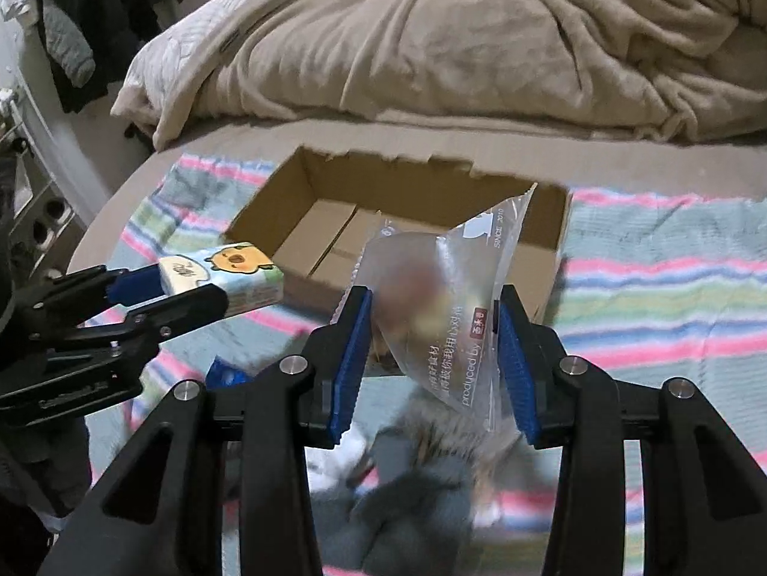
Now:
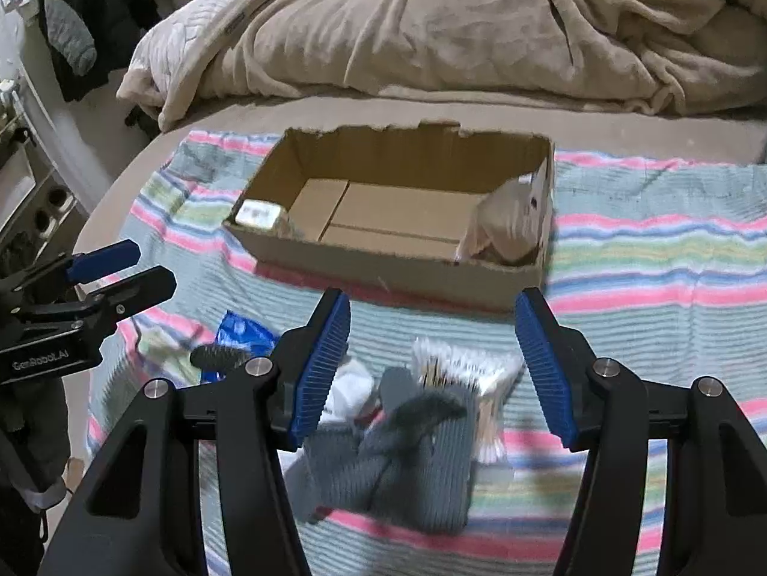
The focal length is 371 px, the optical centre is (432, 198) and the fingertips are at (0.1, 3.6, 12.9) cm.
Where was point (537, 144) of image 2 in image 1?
[552, 192]
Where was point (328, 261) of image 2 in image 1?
[317, 300]
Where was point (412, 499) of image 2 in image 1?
[406, 562]
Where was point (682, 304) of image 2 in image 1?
[694, 359]
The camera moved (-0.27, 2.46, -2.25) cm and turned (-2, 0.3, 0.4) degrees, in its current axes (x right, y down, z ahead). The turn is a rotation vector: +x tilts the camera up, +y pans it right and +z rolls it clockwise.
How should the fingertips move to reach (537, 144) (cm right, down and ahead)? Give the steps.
Match in image 1: (552, 192)
Lens distortion: too large to triangulate
Depth: about 28.0 cm
Right of the camera: about 8.2 cm
Down from the camera: about -4.2 cm
From the fingertips = (right, down, depth) - fingertips = (8.2, -4.2, 28.0) - (0.1, 3.6, 12.9) = (8.1, -7.8, 15.1) cm
If I closed now, would that point be between the fingertips? no
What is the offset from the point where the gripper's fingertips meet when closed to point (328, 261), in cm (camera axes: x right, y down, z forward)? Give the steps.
Match in image 1: (317, 300)
Lens distortion: too large to triangulate
Depth: about 26.1 cm
Right of the camera: about -7.6 cm
Down from the camera: about 4.6 cm
From the fingertips = (right, down, depth) - fingertips = (-7.6, 4.6, 26.1) - (0.1, 3.6, 12.9) = (-7.7, 1.0, 13.2) cm
If I closed now, would that point be between the fingertips? no
